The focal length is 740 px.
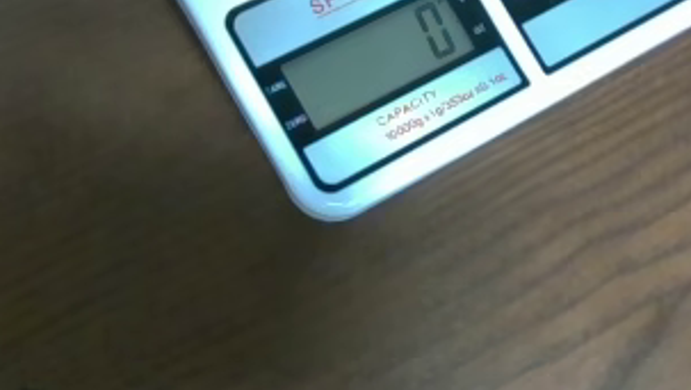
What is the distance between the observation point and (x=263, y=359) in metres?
0.197

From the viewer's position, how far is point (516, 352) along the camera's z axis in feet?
0.658

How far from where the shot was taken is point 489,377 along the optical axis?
0.198m

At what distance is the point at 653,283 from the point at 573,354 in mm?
33

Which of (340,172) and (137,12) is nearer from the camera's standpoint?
(340,172)

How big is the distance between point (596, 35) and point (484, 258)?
7.4 centimetres

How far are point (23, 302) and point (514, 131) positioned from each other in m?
0.141

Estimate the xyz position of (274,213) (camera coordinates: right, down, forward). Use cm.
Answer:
(-1.9, 0.5, 20.7)

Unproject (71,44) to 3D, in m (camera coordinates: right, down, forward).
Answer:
(-0.076, -0.042, 0.217)

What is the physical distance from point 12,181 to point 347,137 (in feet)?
0.292

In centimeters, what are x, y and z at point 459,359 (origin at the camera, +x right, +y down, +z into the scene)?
(3.1, 4.4, 19.9)

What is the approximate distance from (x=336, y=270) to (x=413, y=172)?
34 mm

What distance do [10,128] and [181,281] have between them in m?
0.062

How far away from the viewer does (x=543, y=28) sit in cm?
21.0

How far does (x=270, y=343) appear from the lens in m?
0.198

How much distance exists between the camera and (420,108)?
7.94 inches

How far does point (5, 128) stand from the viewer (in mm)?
209

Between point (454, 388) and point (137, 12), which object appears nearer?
point (454, 388)

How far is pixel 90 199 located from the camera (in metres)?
0.205

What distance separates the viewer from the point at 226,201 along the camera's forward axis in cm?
20.7
